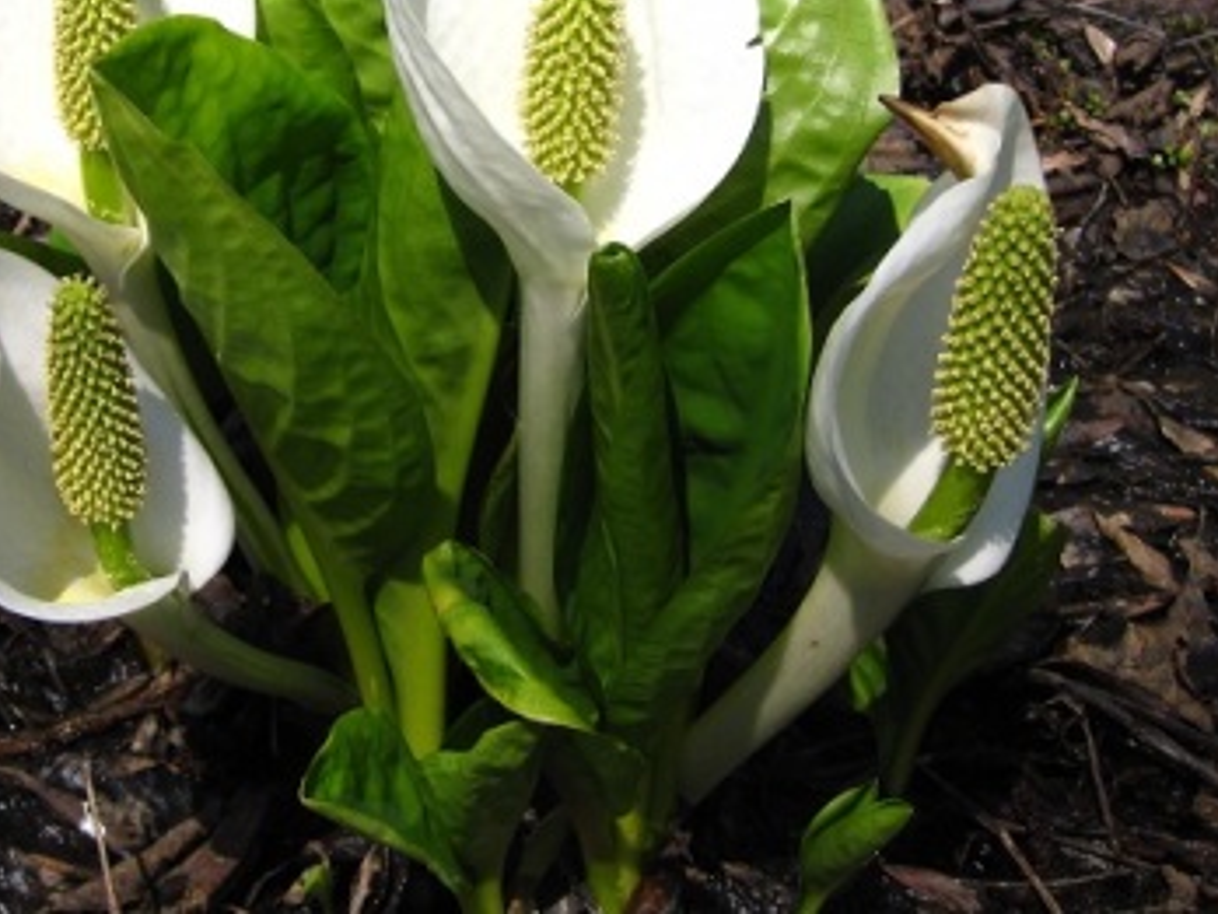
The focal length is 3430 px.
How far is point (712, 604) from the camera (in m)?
0.757
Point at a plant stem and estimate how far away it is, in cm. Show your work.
Pixel: (544, 428)
Endpoints: (544, 625), (551, 285)
Span in the image = √((551 − 544)² + (625 − 285)²) = 340 px
True span ≈ 7.6 cm
Distance = focal length × true span ÷ span in the image = 3430 × 7.6 ÷ 340 = 76.7 cm
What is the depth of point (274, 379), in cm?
74.5
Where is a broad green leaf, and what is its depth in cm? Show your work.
Pixel: (726, 442)
Endpoints: (680, 709), (764, 211)
Span in the image = √((764 − 680)² + (709 − 211)²) = 505 px
True span ≈ 11.2 cm
Distance = focal length × true span ÷ span in the image = 3430 × 11.2 ÷ 505 = 76.1 cm
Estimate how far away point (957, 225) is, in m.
0.717
